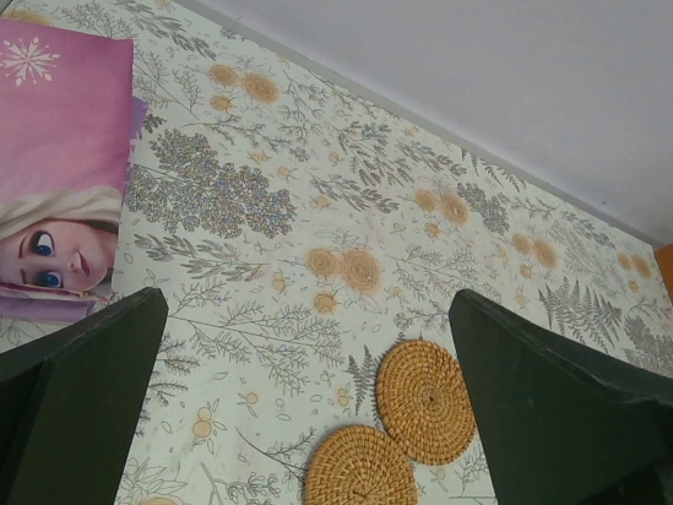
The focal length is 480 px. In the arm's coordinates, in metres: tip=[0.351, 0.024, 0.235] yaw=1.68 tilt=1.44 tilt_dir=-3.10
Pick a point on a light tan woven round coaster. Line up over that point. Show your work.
Light tan woven round coaster: pixel (359, 483)
Spot straight below the gripper: (161, 419)
Error right in the image ≈ 0.151 m
Error up in the image ≈ -0.035 m
Image right, in the arm's axes = (cos(yaw), sin(yaw)) = (cos(1.68), sin(1.68)) = (-0.109, 0.994)
Image up, in the arm's axes = (-sin(yaw), cos(yaw)) = (-0.994, -0.109)
Move = error right × image right + error up × image up = 0.151 × (-0.109, 0.994) + (-0.035) × (-0.994, -0.109) = (0.018, 0.154) m
New position = tip + move = (0.351, 0.024) + (0.018, 0.154) = (0.369, 0.178) m
Length of the move = √(0.018² + 0.154²) = 0.155 m
Lined up already (within 0.02 m)? 0.155 ≥ 0.02, so no
